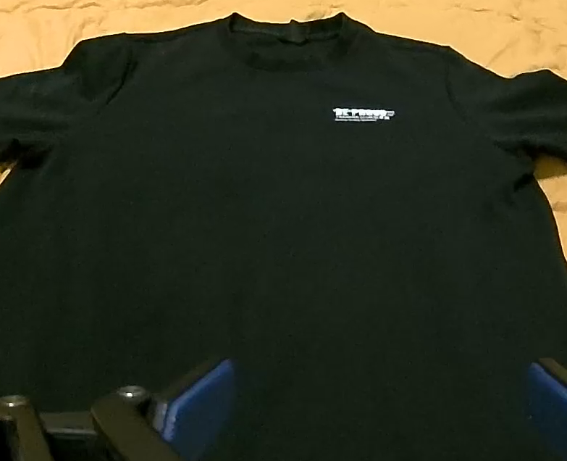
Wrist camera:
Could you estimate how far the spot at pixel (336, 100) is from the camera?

25.7 inches.

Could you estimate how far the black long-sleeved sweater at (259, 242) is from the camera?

19.8 inches.

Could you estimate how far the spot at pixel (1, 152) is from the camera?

23.6 inches.

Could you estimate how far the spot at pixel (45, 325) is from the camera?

17.4 inches.

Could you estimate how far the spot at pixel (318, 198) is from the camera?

21.1 inches.

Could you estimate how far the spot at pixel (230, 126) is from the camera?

23.4 inches.

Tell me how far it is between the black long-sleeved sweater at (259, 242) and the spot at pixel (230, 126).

6.3 inches.

